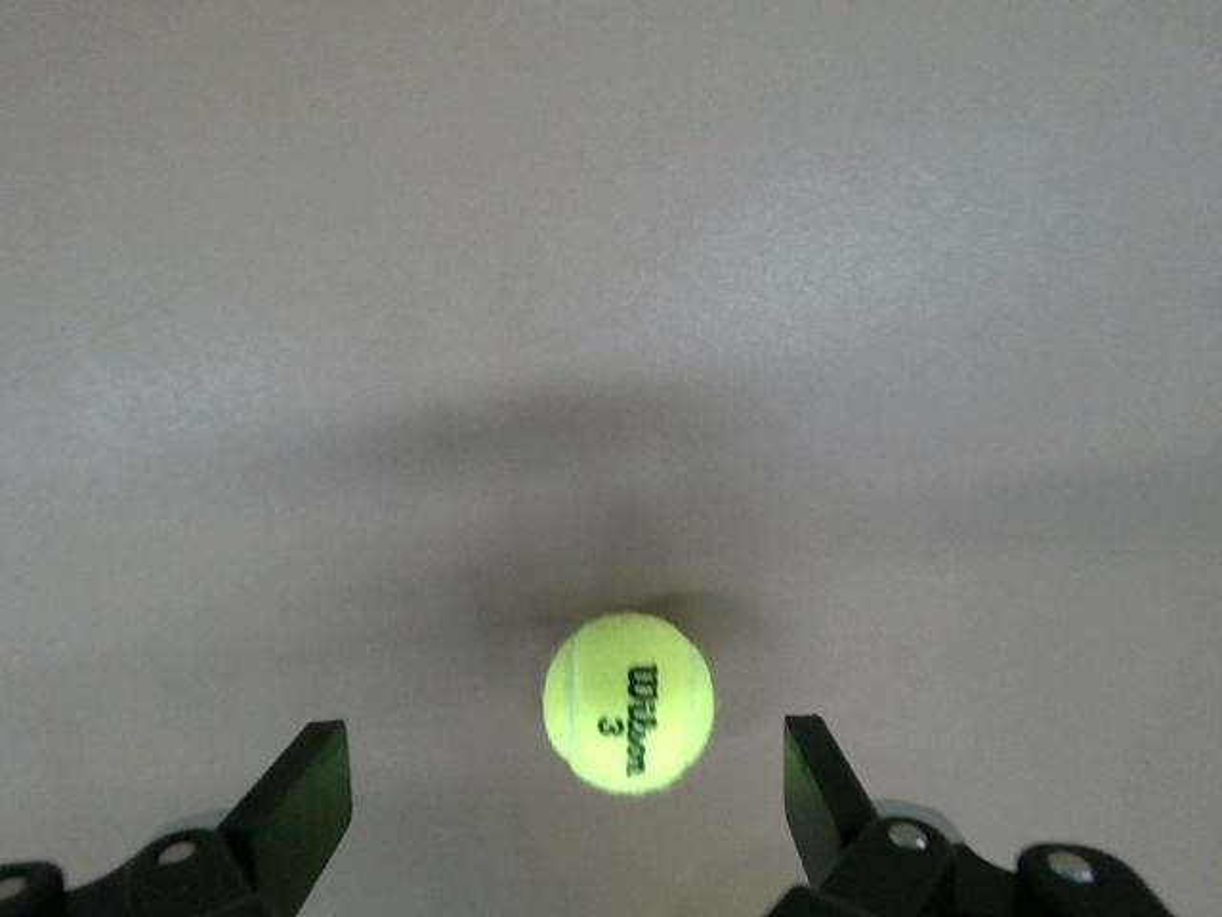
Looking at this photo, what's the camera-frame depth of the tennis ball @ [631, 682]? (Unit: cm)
27.0 centimeters.

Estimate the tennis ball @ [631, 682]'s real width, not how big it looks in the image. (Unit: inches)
2.5 inches.

